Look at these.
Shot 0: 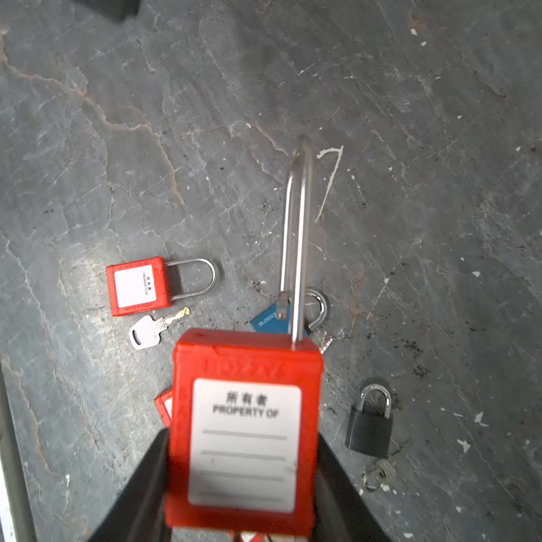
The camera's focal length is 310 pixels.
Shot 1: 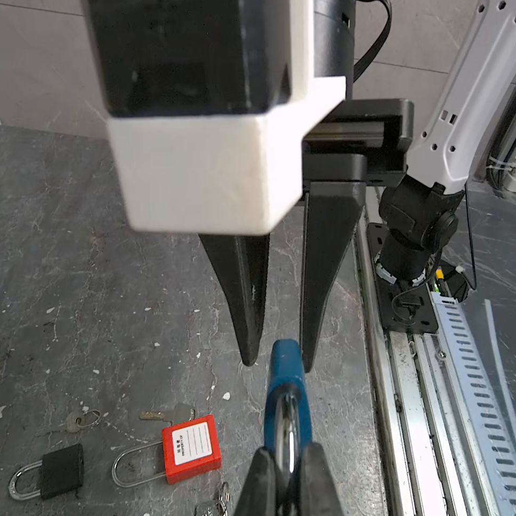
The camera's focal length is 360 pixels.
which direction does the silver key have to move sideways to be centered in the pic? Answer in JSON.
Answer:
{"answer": "right"}
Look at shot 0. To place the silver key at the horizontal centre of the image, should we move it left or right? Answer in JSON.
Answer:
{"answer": "right"}
